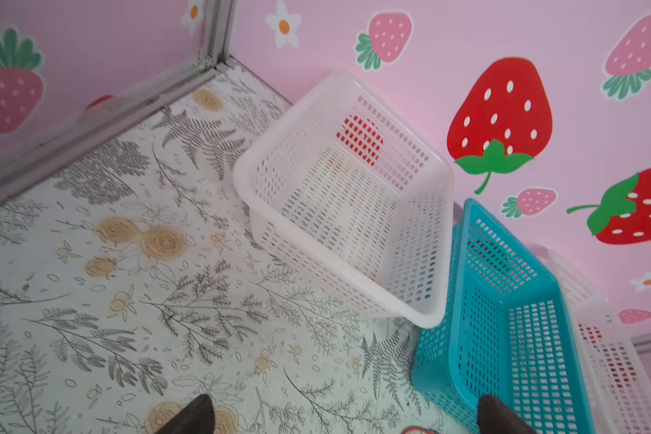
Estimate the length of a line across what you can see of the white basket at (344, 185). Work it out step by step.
True size ≈ 26.6 cm
Opposite edges: (270, 126), (446, 289)
Size in pixels = √((446 - 270)² + (289 - 126)²) = 240 px
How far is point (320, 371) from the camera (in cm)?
31.3
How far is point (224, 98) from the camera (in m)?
0.43
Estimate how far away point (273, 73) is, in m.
0.51
